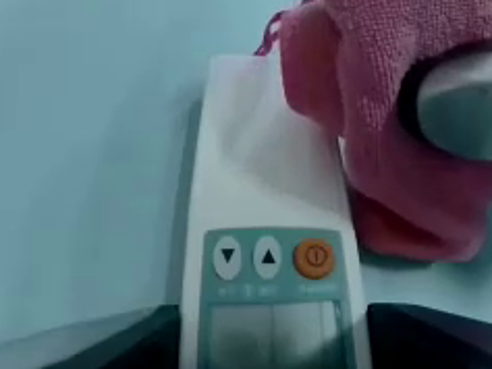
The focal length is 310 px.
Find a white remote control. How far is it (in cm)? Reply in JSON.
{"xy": [270, 297], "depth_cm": 9.4}
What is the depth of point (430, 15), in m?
0.07
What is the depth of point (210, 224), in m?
0.10
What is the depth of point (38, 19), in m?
0.18
